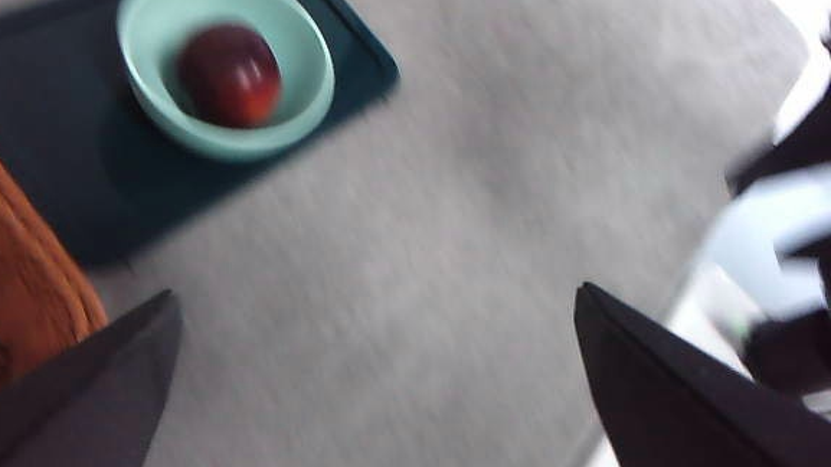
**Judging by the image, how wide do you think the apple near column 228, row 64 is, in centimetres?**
Approx. 5.4 centimeters

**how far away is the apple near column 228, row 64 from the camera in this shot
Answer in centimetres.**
Approx. 37.4 centimeters

